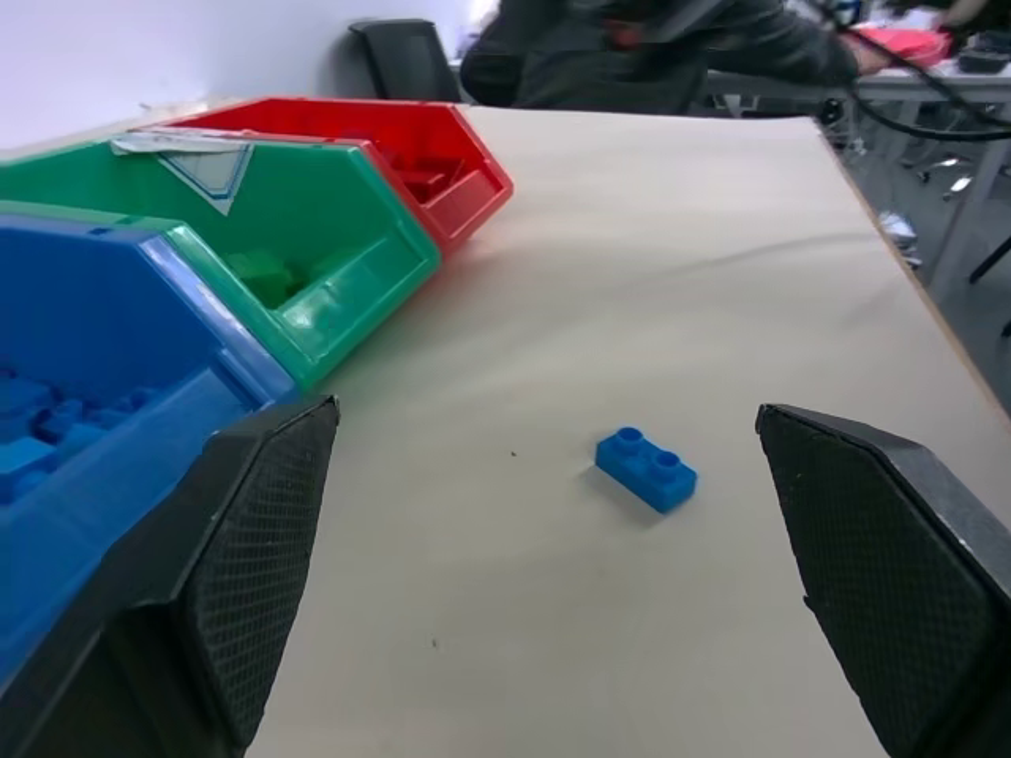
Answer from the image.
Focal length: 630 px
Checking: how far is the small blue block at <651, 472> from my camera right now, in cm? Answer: 19 centimeters
